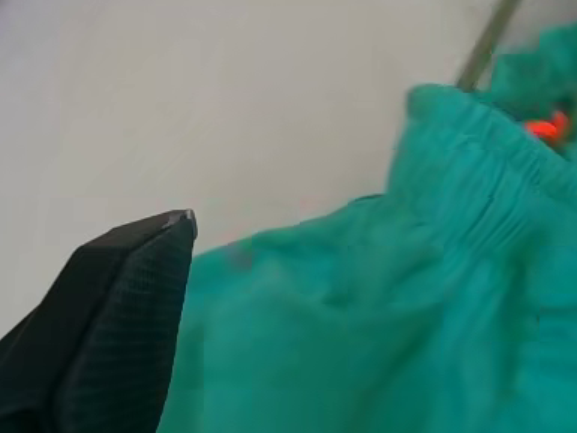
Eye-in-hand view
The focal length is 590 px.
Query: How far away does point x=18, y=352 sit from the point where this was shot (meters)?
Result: 0.065 m.
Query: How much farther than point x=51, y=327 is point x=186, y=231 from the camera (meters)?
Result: 0.033 m.
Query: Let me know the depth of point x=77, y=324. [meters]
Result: 0.068 m.
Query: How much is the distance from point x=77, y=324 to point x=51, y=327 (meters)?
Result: 0.003 m.
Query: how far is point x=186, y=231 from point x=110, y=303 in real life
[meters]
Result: 0.030 m.
